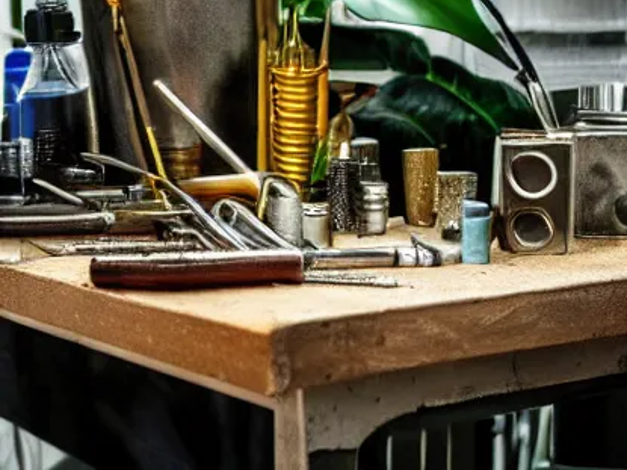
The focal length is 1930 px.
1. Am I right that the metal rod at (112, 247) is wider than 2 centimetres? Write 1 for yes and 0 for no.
0
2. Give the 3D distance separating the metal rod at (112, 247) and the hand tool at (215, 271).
11.8 centimetres
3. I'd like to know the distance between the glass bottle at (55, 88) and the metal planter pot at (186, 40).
11.3 centimetres
